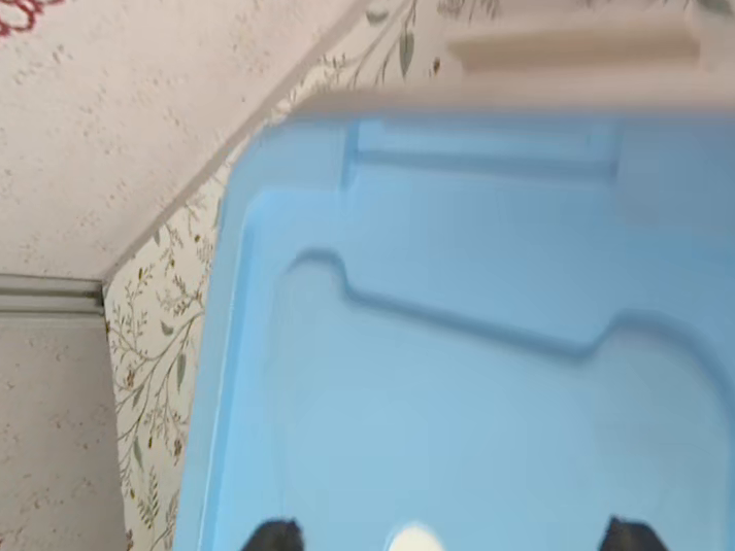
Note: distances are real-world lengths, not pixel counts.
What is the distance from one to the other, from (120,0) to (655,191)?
0.452 m

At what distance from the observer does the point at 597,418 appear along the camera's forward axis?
165mm

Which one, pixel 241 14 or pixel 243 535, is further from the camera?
pixel 241 14

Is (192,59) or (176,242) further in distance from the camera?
(176,242)

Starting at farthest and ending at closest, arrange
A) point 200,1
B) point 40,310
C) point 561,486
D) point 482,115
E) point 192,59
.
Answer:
1. point 40,310
2. point 192,59
3. point 200,1
4. point 482,115
5. point 561,486

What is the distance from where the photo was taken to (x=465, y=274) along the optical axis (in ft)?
0.648

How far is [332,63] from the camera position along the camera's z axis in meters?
0.534

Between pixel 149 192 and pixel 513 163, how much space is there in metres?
0.583

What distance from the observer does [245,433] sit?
26.5cm

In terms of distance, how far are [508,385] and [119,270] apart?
0.646m

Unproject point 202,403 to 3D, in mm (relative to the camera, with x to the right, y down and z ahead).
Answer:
(-59, 42, 278)

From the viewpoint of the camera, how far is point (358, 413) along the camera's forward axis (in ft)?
0.742

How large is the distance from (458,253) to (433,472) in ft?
0.188

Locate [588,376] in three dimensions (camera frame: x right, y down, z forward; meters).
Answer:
(0.054, 0.022, 0.168)

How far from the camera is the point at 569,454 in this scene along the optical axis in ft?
0.558

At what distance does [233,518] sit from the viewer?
268 mm

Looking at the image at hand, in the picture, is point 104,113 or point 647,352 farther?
point 104,113

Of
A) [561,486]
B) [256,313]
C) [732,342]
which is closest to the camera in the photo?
[732,342]

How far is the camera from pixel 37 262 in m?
0.775

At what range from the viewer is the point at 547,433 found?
17.5 cm

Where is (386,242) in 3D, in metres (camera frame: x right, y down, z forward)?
(0.007, -0.011, 0.217)

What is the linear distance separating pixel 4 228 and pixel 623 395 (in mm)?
679

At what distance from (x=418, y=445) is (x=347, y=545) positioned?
4.1 centimetres
